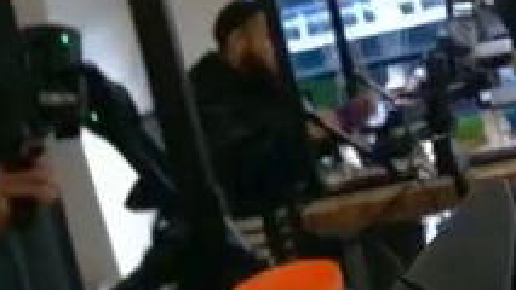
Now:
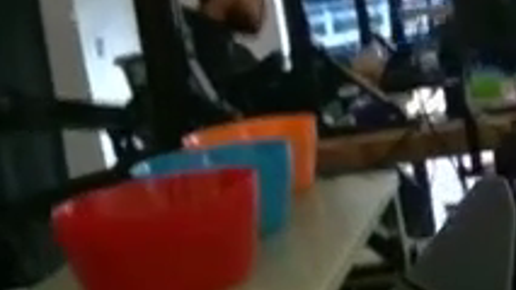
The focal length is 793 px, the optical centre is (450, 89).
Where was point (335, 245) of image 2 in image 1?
out of view
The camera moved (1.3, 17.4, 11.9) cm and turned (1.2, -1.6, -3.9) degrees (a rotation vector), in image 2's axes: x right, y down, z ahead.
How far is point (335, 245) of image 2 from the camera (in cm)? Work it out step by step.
In image 1: out of view, so can't triangulate
Depth by eye ≈ 51.7 cm
